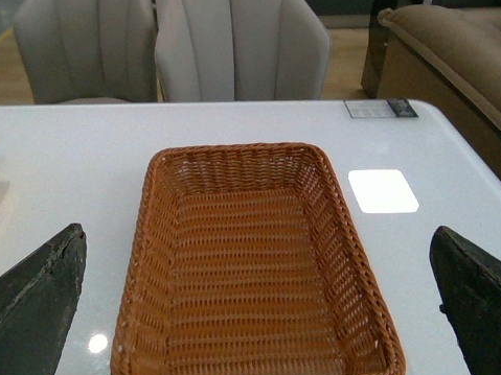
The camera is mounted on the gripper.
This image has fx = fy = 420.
tool tip to the basket at pixel [252, 293]: 39.2 cm
